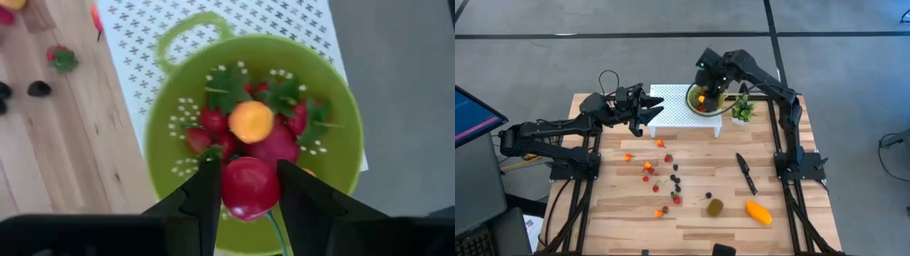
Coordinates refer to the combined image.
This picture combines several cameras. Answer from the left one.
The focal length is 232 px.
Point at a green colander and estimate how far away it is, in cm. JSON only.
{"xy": [341, 160], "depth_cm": 17.1}
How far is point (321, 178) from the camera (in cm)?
17.9
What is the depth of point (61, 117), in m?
0.336
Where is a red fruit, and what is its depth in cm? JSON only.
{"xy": [248, 186], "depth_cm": 9.2}
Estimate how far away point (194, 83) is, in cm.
17.2
